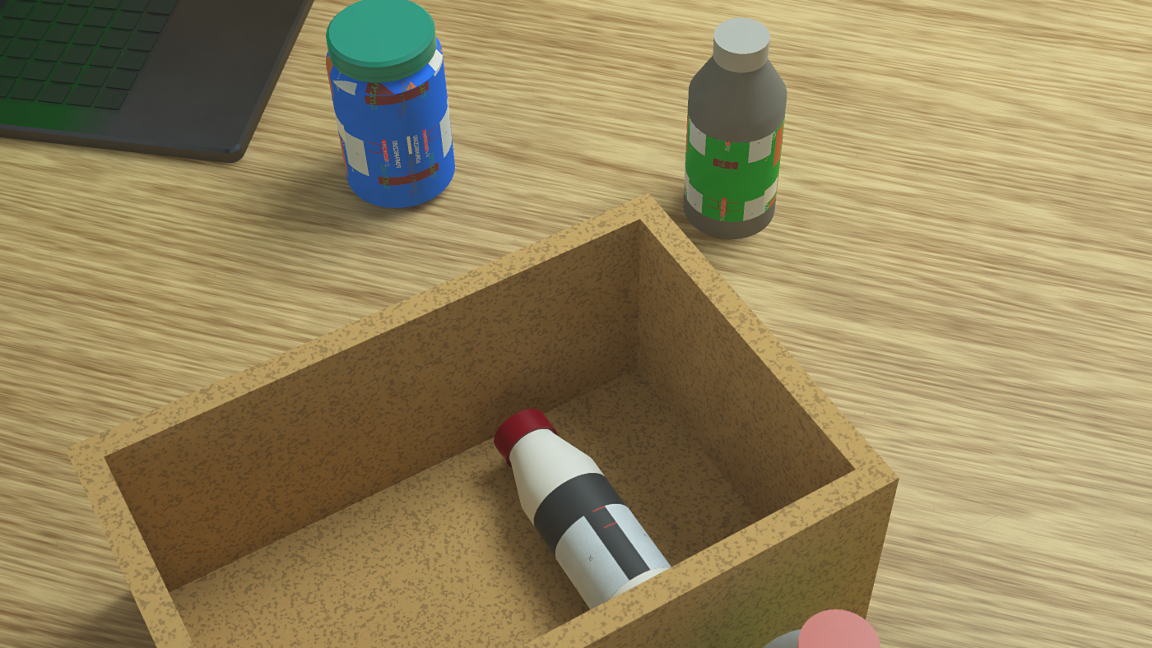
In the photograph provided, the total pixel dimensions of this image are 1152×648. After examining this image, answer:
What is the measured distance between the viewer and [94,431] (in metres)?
0.839

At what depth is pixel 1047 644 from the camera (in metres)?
0.745

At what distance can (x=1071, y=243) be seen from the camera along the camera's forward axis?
0.912 m

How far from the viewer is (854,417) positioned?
834mm

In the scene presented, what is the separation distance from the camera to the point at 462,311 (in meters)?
0.742

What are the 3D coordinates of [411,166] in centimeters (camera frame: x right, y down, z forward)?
(-9.5, -9.2, 91.1)

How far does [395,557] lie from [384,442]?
0.057 metres

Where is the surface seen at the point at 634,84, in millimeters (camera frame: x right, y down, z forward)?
(38, -155, 1010)

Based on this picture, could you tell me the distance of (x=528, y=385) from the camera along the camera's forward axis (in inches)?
31.95

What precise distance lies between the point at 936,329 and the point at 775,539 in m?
0.270

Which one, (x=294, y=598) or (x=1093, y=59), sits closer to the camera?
(x=294, y=598)

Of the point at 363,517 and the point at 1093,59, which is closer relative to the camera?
the point at 363,517

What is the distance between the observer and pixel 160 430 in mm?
689

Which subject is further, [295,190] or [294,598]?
[295,190]

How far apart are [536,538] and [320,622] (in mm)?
114

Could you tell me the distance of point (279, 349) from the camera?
0.873m

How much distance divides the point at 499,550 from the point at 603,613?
164mm
